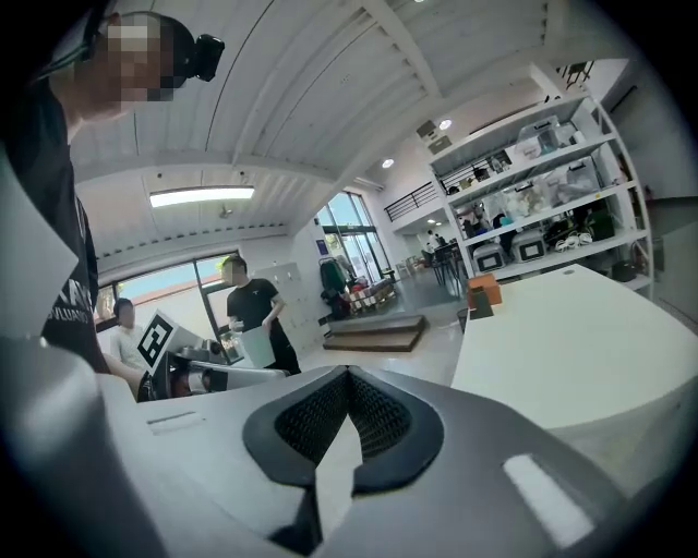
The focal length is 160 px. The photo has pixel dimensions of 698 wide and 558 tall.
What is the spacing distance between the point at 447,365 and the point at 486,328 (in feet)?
3.844

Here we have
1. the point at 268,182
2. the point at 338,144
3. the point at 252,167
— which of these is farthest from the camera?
the point at 268,182

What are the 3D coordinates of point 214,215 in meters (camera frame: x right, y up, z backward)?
(-2.238, 1.138, -2.166)

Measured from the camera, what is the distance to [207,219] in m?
2.163

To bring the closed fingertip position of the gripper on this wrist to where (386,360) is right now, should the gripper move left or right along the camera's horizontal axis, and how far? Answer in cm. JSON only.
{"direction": "right", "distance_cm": 45.8}

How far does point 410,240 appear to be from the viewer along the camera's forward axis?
8.582m

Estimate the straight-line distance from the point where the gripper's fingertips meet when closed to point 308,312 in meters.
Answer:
3.349

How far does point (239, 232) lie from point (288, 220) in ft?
3.792

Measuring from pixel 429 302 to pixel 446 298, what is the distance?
0.280 metres

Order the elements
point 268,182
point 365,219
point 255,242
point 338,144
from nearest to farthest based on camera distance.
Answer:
point 338,144 < point 268,182 < point 255,242 < point 365,219

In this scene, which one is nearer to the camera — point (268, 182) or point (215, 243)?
point (268, 182)

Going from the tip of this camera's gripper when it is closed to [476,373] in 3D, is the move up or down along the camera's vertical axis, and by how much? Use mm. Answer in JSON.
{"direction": "down", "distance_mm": 157}

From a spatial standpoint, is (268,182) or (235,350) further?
(235,350)

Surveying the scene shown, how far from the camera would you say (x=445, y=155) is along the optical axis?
3.829ft

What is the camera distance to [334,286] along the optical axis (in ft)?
13.003

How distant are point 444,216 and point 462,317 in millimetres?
7337

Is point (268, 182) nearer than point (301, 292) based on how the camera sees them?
Yes

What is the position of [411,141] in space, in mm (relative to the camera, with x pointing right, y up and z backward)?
(2671, 6133, -5520)

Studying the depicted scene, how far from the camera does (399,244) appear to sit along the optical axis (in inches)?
312.61

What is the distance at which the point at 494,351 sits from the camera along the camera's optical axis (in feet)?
1.080

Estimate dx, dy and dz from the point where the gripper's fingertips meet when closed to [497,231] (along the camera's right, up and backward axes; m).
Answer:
(1.251, 0.491, -0.966)

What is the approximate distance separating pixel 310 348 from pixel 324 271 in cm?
182.9

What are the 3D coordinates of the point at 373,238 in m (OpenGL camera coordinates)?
(1.061, 2.012, -7.073)

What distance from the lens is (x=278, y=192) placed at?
2456 millimetres

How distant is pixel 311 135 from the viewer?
1.587 metres

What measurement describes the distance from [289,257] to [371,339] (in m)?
2.650

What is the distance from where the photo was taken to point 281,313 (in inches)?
114.44
